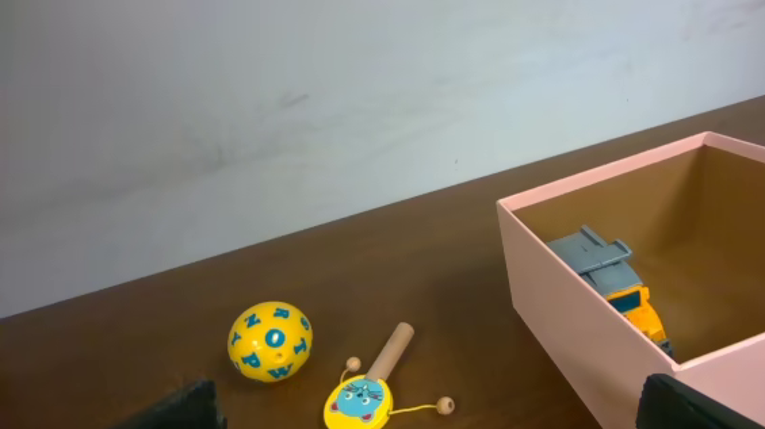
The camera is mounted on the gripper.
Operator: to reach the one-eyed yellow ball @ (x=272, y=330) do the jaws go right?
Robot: nope
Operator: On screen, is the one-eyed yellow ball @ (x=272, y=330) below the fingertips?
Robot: nope
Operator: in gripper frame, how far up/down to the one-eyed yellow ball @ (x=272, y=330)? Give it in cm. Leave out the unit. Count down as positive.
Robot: 13.2
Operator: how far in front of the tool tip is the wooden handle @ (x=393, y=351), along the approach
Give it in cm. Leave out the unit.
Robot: 20.3
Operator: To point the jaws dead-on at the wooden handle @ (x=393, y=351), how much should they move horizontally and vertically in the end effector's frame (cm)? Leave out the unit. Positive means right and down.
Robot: -3.2, 15.5
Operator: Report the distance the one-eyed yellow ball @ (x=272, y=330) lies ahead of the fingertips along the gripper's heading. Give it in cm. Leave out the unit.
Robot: 19.8
